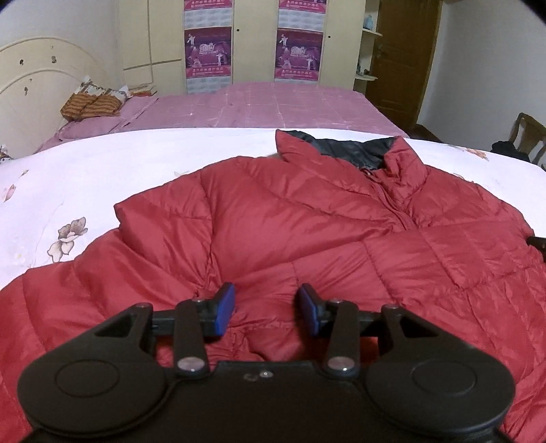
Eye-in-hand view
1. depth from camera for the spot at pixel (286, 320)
approx. 4.7 inches
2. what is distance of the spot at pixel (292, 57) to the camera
approx. 65.3 inches
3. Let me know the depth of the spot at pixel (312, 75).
approx. 70.0 inches
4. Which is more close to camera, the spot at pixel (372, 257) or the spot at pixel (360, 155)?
the spot at pixel (372, 257)
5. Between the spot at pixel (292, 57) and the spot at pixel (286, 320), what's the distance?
approx. 82.5 inches
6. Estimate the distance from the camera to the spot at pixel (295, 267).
approx. 5.7 inches
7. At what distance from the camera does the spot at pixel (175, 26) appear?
approx. 53.3 inches
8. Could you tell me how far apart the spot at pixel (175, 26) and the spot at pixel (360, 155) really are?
approx. 78.3 inches
